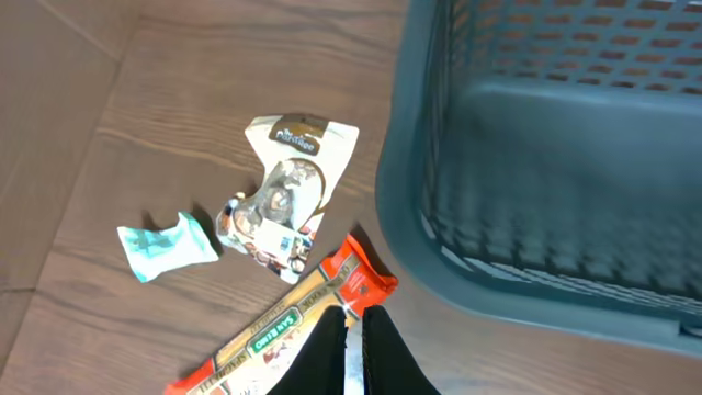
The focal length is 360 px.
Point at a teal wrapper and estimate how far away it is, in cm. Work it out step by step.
Position in the image: (165, 244)
Edge pixels: (126, 257), (205, 231)
Span in the image = sqrt((205 - 126)^2 + (257 - 231)^2) = 83 px
Physical span ≈ 11.2 cm
Distance from the camera = focal length * physical span / span in the image = 360 * 11.2 / 83 = 48.6 cm
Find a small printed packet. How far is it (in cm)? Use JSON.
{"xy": [263, 224], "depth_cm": 46.2}
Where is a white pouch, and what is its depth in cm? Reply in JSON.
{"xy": [293, 154], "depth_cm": 48.3}
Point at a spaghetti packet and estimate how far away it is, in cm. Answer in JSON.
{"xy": [274, 328], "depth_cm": 44.0}
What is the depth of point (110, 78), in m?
0.58
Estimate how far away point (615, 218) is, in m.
0.41
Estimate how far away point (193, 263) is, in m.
0.51
